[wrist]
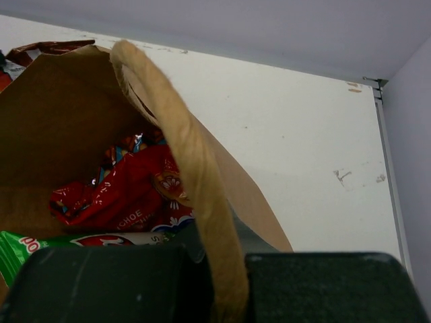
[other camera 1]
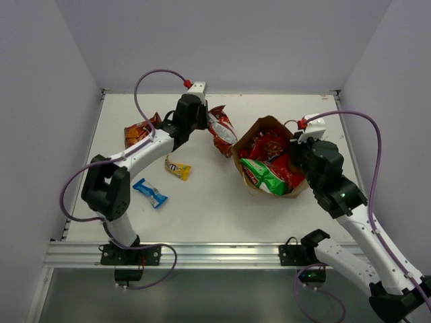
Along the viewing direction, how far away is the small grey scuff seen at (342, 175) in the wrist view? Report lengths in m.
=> 0.498 meters
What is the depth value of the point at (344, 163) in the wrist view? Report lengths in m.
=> 0.511 meters
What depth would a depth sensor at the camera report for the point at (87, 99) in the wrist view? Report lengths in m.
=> 0.186 meters
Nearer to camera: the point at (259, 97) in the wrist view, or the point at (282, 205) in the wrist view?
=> The point at (282, 205) in the wrist view
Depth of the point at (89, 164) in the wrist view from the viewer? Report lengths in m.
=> 0.248 meters
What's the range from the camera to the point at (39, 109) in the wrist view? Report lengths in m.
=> 0.169 meters
